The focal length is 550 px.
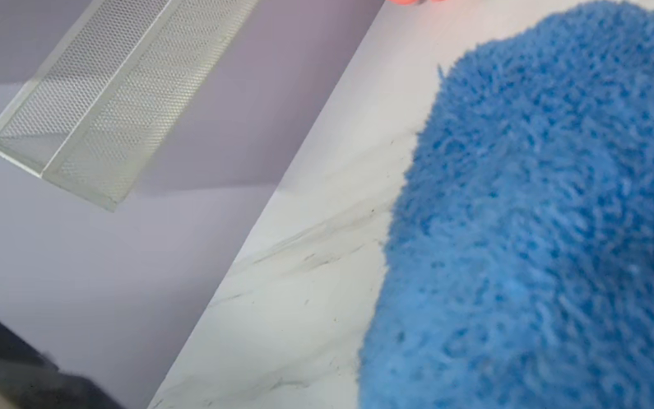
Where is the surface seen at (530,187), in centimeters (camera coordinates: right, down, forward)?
(2.3, -0.2, 5.9)

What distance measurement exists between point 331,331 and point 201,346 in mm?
223

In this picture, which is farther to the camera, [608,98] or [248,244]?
[248,244]

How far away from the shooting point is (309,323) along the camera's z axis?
1.511 ft

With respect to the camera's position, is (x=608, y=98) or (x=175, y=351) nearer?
(x=608, y=98)

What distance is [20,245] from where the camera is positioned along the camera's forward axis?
2.088 feet

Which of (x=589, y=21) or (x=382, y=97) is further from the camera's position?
(x=382, y=97)

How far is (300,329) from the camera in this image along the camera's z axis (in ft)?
1.54

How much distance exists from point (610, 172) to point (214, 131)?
660 millimetres

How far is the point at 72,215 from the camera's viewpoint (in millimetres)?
650

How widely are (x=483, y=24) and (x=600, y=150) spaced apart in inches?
17.67

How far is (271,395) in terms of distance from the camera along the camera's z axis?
45.4 centimetres

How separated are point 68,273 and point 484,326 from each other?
25.66 inches

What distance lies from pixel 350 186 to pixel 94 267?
291mm

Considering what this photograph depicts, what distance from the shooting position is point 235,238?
0.71m

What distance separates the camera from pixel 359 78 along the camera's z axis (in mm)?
644

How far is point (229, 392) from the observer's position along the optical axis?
0.51 meters

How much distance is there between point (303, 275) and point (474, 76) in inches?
17.37

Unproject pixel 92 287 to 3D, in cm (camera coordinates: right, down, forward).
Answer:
(-22.0, 7.6, 66.3)

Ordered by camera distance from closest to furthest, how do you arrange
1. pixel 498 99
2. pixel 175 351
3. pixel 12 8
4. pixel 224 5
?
1. pixel 498 99
2. pixel 224 5
3. pixel 12 8
4. pixel 175 351

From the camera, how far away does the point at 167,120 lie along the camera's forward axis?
55.2 centimetres

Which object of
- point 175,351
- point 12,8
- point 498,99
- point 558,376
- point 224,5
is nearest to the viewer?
point 558,376

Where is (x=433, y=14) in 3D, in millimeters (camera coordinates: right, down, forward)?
(112, -186, 566)
